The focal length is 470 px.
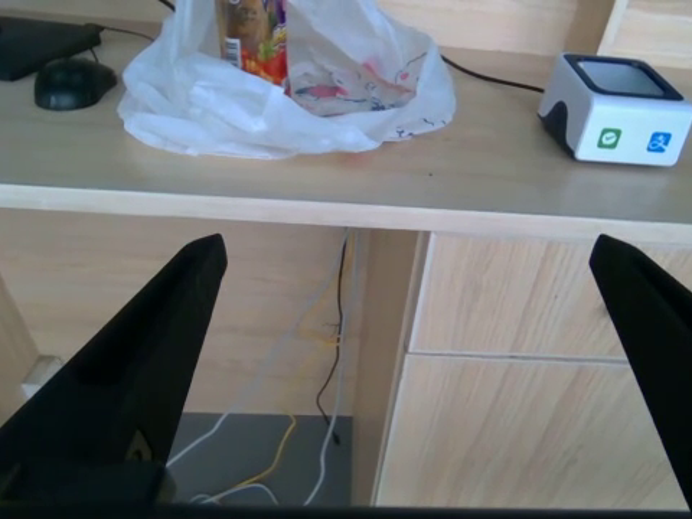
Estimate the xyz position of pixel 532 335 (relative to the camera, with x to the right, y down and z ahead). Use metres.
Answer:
(0.165, 0.067, 0.404)

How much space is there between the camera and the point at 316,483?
41.18 inches

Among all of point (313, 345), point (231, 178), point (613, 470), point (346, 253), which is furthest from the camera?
point (313, 345)

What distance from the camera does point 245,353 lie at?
1.064m

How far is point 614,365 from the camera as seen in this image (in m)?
0.428

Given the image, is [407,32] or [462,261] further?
[407,32]

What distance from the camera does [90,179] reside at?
0.337m

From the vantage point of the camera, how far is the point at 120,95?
1.479 ft

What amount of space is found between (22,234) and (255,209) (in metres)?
0.767

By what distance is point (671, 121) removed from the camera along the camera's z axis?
372mm

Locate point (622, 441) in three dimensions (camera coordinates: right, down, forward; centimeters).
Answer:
(31.6, 21.0, 51.3)

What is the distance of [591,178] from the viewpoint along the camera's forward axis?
0.368m

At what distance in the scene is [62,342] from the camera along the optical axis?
3.538 feet

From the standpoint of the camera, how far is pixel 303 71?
49.2 cm

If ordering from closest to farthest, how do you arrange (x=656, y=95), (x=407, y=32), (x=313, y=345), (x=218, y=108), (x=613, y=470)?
(x=218, y=108)
(x=656, y=95)
(x=407, y=32)
(x=613, y=470)
(x=313, y=345)

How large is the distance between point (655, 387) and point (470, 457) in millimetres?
481

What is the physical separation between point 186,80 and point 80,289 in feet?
2.626

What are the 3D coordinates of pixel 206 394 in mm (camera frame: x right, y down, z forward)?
(-342, 333, 1170)

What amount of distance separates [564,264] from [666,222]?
76 millimetres

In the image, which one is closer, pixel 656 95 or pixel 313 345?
pixel 656 95

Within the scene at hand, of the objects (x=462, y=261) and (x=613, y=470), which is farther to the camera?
(x=613, y=470)

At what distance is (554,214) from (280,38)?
0.265 m

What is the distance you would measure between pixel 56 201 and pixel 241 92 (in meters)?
0.150
